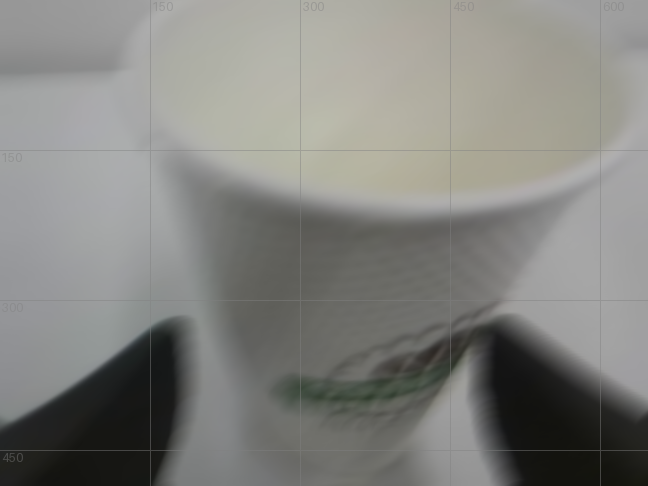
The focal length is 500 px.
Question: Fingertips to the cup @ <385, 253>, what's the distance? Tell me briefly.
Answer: The cup @ <385, 253> lies roughly 64 mm from the fingertips.

